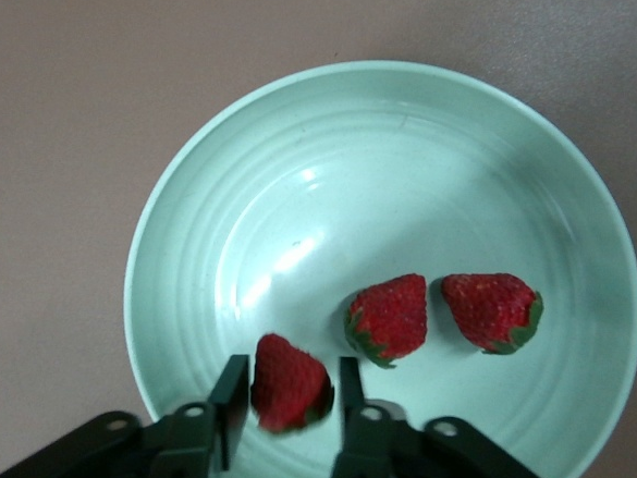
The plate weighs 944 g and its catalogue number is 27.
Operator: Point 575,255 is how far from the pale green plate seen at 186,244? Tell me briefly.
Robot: Approximately 16 cm.
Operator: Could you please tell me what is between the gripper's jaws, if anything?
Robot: There is a strawberry between the gripper's jaws.
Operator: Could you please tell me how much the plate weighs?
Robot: 944 g
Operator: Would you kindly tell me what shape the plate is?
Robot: The plate is round.
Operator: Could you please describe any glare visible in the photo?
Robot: There are bright, shiny reflections of light on the plate's surface.
